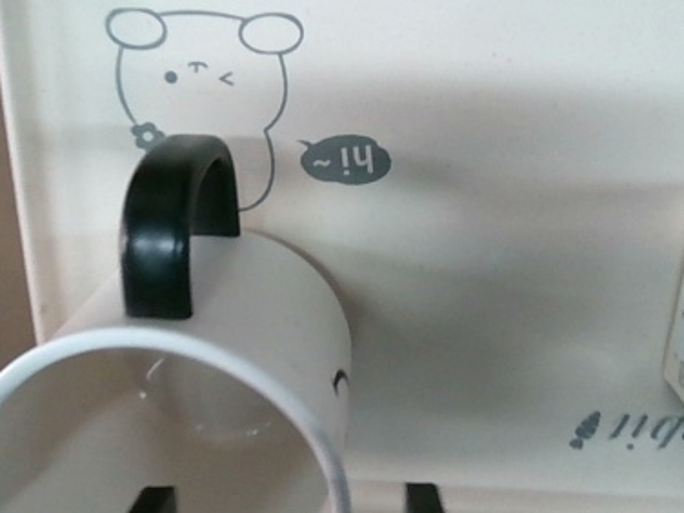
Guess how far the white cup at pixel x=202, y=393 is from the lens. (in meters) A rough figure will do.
0.25 meters
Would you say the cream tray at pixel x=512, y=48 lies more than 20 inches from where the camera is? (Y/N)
N
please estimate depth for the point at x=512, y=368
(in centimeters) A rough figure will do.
24 centimeters
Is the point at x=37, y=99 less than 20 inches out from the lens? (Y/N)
Y
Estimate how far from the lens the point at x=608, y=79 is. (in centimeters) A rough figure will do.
21 centimeters
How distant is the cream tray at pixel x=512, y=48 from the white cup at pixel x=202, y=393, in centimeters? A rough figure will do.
15 centimeters
